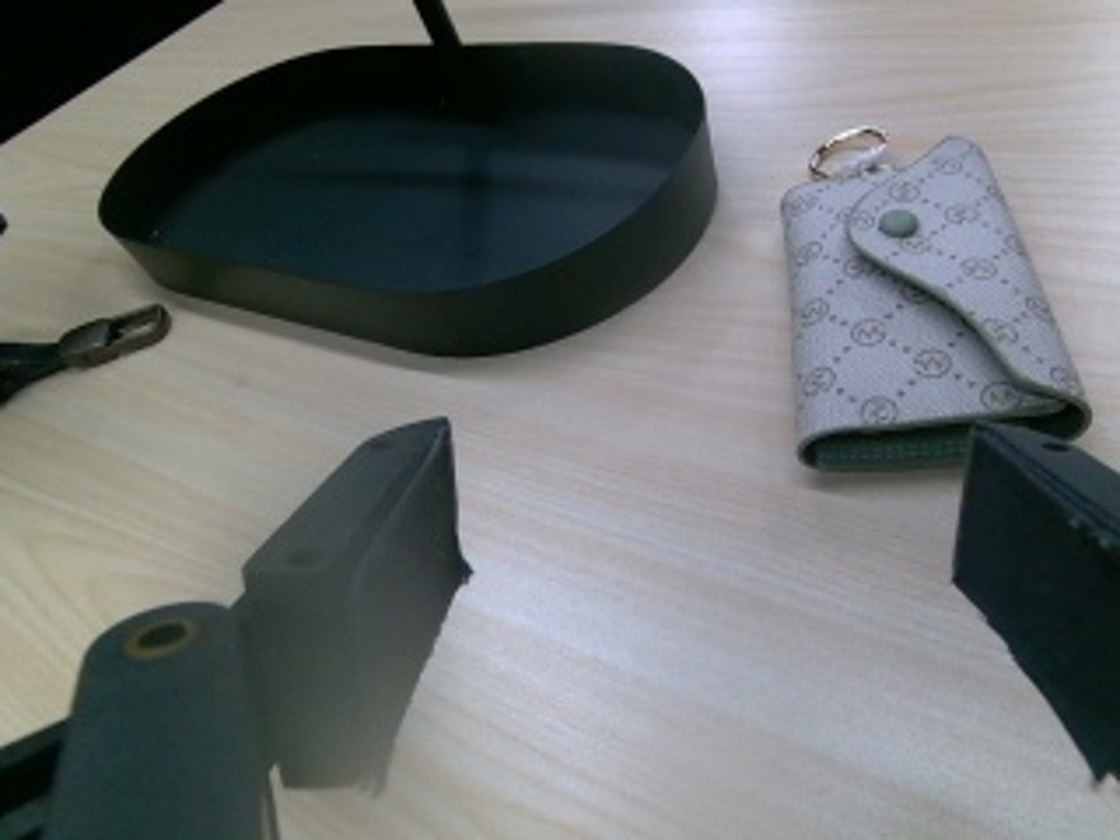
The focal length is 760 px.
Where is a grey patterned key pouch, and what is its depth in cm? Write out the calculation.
Pixel: (932, 355)
Opposite edges: (797, 317), (1040, 289)
Apparent size = sqrt((1040 - 797)^2 + (317 - 289)^2) = 245 px
Actual size ≈ 6.0 cm
Depth = focal length * actual size / apparent size = 760 * 6.0 / 245 = 18.6 cm
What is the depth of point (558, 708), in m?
0.17
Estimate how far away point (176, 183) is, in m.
0.38
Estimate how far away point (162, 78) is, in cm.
52.0
